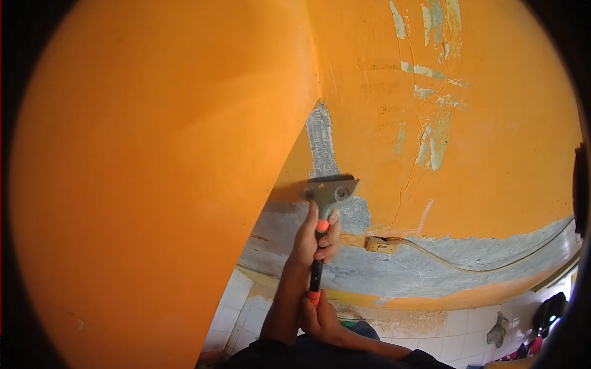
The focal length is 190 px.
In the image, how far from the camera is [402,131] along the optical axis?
0.650ft

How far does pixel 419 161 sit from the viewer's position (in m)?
0.222

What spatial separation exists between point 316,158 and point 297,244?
0.456ft

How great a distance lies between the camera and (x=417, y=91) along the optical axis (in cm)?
15.2

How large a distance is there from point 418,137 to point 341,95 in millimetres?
108

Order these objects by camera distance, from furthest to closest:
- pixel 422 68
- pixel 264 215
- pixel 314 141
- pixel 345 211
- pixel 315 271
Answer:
pixel 264 215 > pixel 345 211 > pixel 315 271 > pixel 314 141 > pixel 422 68

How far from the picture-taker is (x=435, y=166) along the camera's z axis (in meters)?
0.218

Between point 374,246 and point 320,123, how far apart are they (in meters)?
0.342

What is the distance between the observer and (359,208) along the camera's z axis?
13.71 inches

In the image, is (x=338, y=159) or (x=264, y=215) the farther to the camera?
(x=264, y=215)

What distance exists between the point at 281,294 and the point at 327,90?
34.5 cm

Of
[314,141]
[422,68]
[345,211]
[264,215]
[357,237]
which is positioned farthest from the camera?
[264,215]

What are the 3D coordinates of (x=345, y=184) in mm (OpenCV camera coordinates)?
(71, -10, 283)

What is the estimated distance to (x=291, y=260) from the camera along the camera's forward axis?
1.037 ft

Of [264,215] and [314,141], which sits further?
[264,215]

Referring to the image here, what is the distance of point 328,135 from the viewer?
0.796 ft

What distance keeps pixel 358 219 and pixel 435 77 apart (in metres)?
0.303

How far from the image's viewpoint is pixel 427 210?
0.951ft

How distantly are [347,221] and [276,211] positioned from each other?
0.572 feet

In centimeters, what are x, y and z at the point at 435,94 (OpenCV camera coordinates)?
(14.7, -10.4, 14.5)

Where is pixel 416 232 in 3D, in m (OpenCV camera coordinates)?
(0.262, 0.094, 0.355)

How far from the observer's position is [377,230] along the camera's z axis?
1.286 ft
